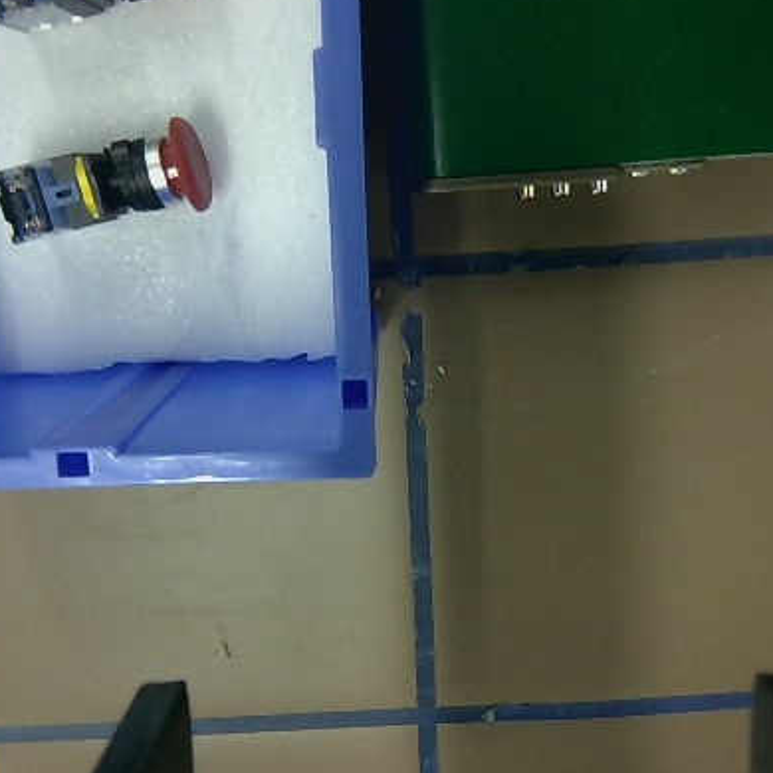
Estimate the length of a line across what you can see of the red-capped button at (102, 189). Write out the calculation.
Physical size ≈ 8.2 cm
Edges: (5, 219), (206, 159)
Size in pixels = sqrt((206 - 5)^2 + (219 - 159)^2) = 210 px
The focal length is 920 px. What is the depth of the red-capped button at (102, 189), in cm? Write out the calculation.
Distance from the camera = focal length * physical size / size in pixels = 920 * 8.2 / 210 = 35.9 cm
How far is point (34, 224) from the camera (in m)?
0.361
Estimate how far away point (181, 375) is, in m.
0.397
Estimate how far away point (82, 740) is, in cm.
48.9
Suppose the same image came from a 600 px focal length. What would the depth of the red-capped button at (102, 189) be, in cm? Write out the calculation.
Distance from the camera = focal length * physical size / size in pixels = 600 * 8.2 / 210 = 23.4 cm
